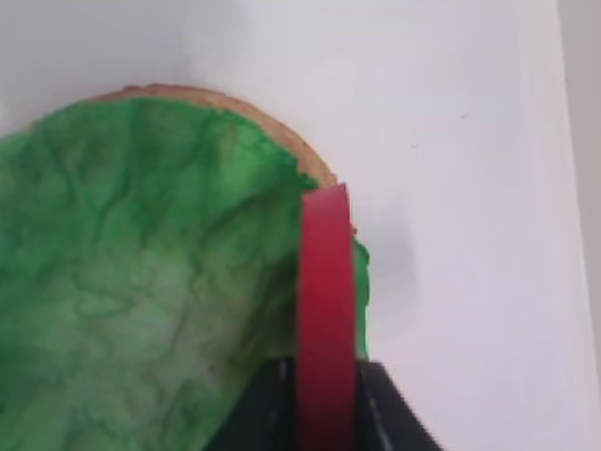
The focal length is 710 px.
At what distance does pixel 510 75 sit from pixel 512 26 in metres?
0.014

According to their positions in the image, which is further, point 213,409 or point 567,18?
point 567,18

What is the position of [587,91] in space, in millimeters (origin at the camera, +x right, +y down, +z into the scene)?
(89, -41, 219)

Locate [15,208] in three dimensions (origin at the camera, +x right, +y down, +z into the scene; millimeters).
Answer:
(-58, -3, 146)

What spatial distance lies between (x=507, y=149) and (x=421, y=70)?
0.129 ft

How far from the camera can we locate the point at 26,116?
16.1 cm

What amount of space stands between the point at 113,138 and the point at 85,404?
0.192ft

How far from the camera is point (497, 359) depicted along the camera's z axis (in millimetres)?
226

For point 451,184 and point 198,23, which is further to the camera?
point 451,184

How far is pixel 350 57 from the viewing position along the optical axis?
0.190 m

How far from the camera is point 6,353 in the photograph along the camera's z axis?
149mm

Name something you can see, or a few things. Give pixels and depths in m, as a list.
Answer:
- red tomato slice [325,288]: 0.106 m

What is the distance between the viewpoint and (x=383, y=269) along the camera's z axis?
0.670 feet

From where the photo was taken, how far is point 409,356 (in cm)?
21.2

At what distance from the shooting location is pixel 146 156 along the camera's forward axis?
154 mm

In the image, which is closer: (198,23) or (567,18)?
(198,23)

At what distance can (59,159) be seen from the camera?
0.147m
